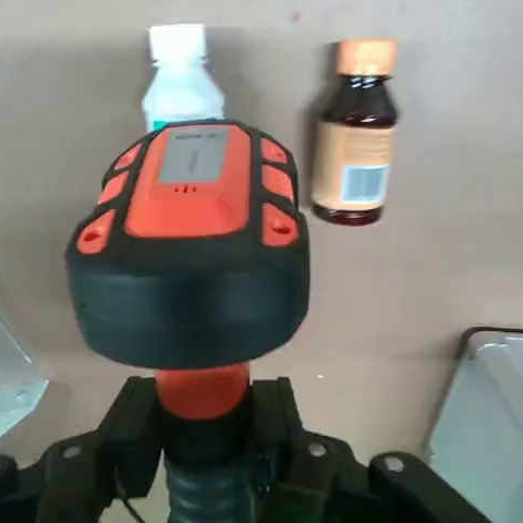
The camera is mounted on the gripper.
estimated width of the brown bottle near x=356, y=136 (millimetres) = 44
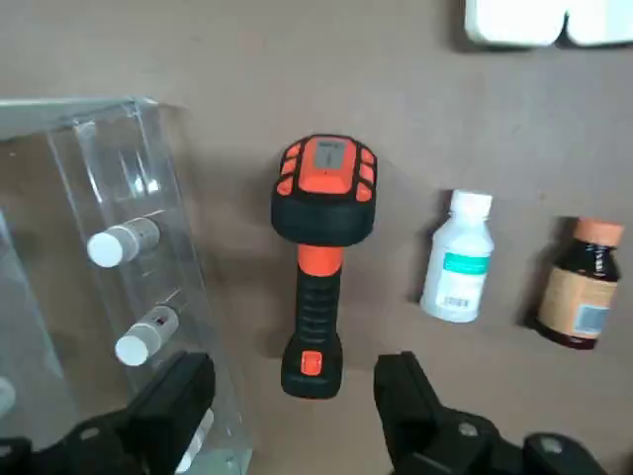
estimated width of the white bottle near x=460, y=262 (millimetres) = 41
